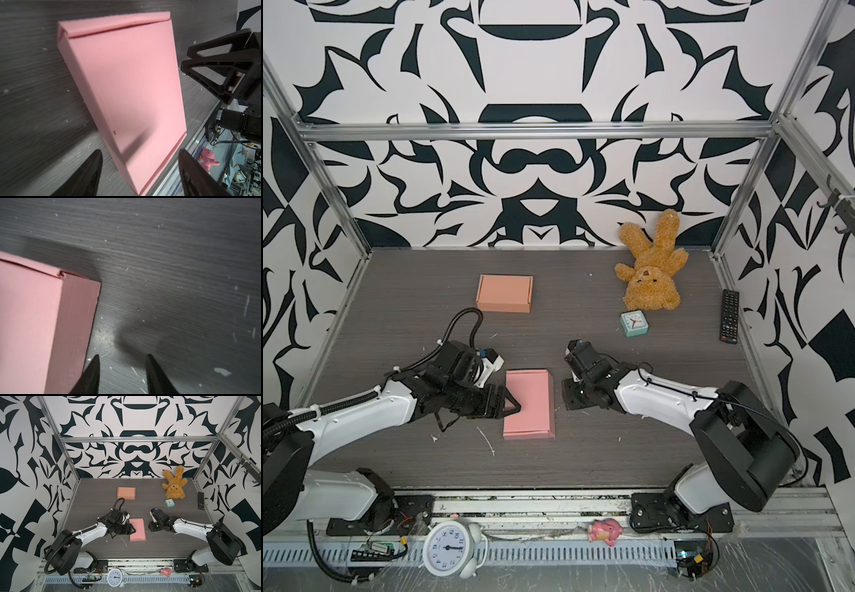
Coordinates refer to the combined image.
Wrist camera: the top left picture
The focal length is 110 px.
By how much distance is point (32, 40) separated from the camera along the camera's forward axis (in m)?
0.09

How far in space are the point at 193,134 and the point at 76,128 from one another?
0.934 feet

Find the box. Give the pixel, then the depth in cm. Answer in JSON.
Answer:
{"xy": [122, 84], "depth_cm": 8.6}

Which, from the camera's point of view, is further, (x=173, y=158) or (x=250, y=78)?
(x=173, y=158)

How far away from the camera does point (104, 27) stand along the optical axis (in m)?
0.07

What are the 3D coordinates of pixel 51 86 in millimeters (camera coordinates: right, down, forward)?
(-64, -9, 95)

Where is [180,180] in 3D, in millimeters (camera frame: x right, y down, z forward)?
(123, 187, 264)

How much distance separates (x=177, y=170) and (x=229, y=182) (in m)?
0.67

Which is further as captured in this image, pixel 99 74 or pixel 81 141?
pixel 81 141

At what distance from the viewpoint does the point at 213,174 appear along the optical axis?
44.2 cm

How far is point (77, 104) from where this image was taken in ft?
0.36

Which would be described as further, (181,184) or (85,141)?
(181,184)

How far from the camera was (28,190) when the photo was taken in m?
0.10

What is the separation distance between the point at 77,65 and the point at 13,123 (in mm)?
63

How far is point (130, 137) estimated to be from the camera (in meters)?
0.10

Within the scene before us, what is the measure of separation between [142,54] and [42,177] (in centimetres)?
13.0

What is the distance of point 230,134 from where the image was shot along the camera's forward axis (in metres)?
0.55

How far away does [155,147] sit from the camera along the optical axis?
118mm
